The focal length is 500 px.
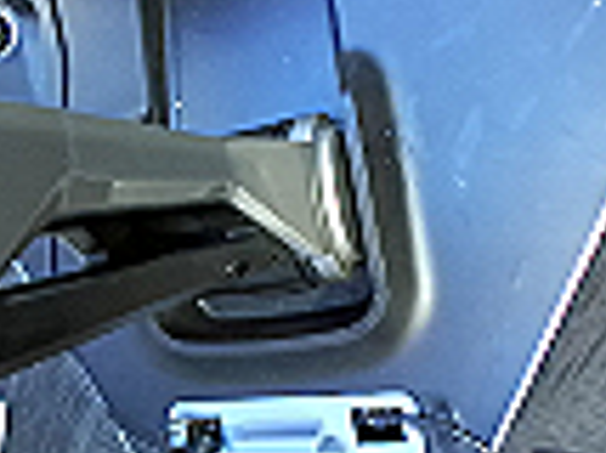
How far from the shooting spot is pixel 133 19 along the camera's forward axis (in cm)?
46.3

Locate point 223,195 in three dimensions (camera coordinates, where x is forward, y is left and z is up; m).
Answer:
(0.251, 0.041, 0.016)

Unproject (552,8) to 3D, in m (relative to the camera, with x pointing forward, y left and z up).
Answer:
(0.349, -0.173, 0.152)

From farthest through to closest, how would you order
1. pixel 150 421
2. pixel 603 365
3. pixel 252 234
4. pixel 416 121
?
pixel 603 365 > pixel 150 421 > pixel 416 121 > pixel 252 234

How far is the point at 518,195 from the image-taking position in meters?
0.356

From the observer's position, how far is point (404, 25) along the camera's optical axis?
386mm

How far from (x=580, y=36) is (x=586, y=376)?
492 millimetres

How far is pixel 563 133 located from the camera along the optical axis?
0.345m

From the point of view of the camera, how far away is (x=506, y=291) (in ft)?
1.190

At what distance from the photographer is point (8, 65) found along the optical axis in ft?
1.708

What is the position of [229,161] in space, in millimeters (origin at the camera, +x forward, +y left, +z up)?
(255, 38, 34)

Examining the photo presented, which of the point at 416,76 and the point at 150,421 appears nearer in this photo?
the point at 416,76

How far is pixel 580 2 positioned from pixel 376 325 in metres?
0.271

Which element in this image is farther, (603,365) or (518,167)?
(603,365)

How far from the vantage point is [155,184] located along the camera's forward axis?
0.199m

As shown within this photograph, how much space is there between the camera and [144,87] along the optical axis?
1.545 feet

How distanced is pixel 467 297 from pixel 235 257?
19.4 cm

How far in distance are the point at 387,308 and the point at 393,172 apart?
0.107 m

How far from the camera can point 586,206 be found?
1.114 feet

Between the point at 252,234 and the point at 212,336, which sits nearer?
the point at 252,234

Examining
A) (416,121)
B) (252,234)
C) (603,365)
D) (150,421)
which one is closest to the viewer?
(252,234)

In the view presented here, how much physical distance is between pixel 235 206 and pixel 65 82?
0.341 metres

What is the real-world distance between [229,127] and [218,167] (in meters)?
0.227
